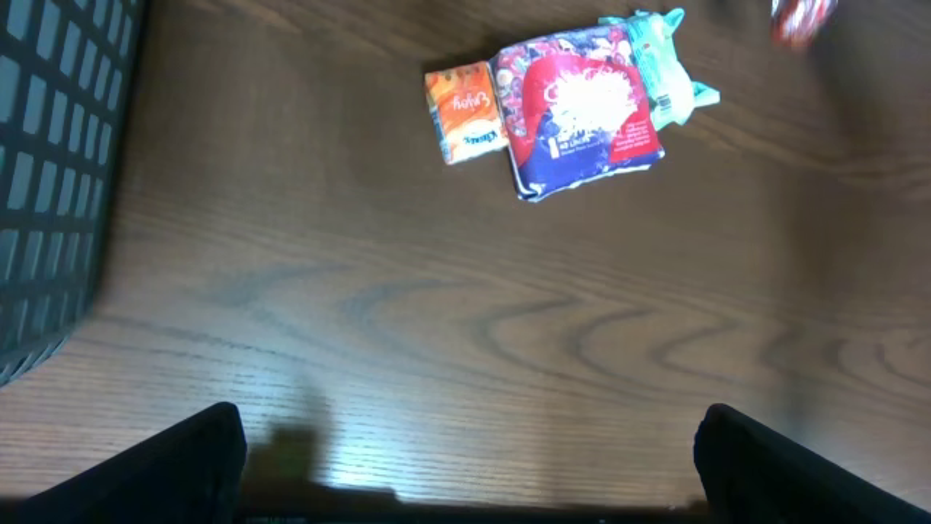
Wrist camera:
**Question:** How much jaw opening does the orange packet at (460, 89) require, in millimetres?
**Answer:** 52 mm

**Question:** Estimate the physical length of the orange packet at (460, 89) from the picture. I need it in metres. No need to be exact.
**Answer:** 0.07 m

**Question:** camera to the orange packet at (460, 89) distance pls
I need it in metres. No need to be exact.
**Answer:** 0.39 m

